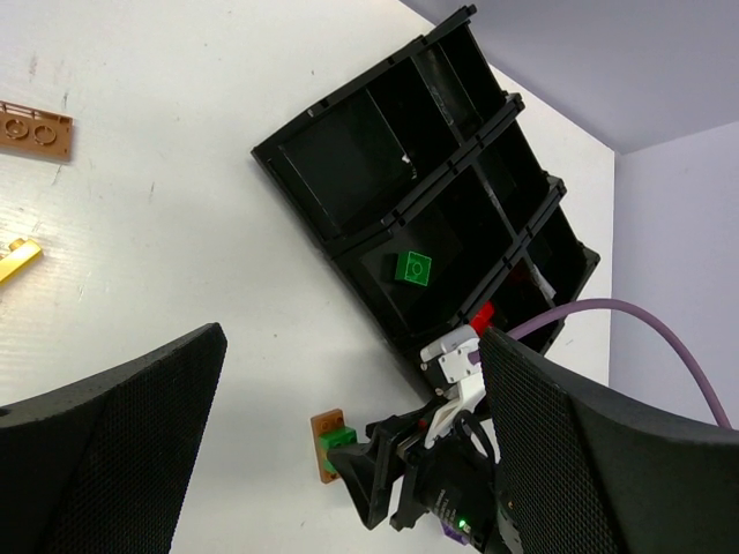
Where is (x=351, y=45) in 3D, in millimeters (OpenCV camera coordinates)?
(-18, -258, 494)

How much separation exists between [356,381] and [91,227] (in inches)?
10.85

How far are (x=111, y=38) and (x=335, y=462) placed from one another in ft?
1.308

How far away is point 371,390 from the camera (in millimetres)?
476

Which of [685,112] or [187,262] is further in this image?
[685,112]

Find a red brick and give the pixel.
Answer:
[484, 315]

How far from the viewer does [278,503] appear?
1.343ft

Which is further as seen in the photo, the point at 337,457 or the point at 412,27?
the point at 412,27

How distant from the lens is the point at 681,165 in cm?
74.6

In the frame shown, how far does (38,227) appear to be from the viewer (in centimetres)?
32.3

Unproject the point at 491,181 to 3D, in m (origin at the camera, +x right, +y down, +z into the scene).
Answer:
(0.167, -0.133, 0.611)

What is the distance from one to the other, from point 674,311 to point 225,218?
70.1 centimetres

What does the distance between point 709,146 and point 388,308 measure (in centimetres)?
64.1

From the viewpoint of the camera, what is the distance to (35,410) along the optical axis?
79mm

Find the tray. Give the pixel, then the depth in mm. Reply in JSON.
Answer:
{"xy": [348, 162], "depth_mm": 474}

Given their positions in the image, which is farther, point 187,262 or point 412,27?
point 412,27

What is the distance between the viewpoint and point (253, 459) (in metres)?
0.400

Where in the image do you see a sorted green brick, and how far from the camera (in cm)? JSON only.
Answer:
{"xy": [412, 266], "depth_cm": 48.9}

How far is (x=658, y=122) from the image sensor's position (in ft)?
2.377

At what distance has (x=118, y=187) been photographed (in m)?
0.355
